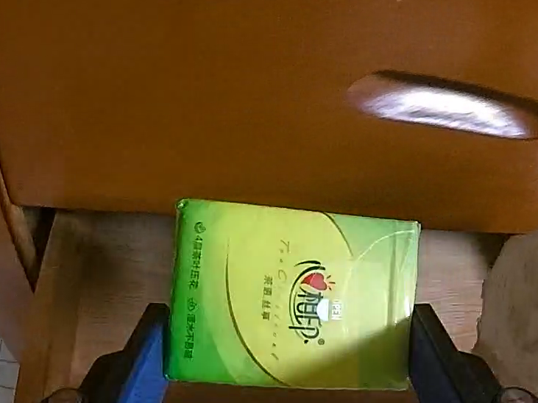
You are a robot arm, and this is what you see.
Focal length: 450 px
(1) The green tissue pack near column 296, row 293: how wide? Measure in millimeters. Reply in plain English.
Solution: The green tissue pack near column 296, row 293: about 61 mm.
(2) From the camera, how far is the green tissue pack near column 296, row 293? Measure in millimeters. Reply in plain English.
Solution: Roughly 110 mm from the viewpoint.
